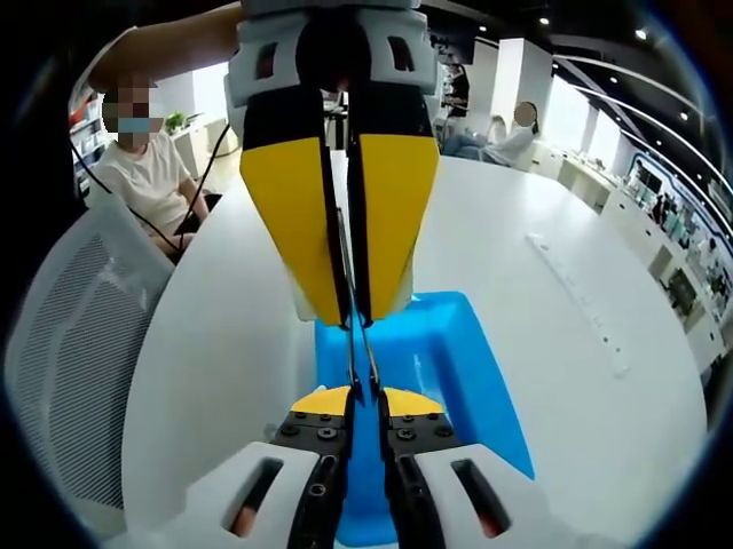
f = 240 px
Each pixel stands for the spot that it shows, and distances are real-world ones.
distance between the spot at (569, 227) and the spot at (454, 197) - 0.330 m.
closest between the spot at (190, 217) and the spot at (289, 324) - The spot at (289, 324).
camera range to the spot at (368, 427) - 0.157 m.
depth of the spot at (482, 396) - 0.151 m.
camera proximity the spot at (454, 197) vs the spot at (251, 350) - The spot at (251, 350).
sensor-to-spot at (569, 227) distance - 0.441 m.
straight-line distance the spot at (251, 350) to the spot at (190, 217) - 0.780 m.
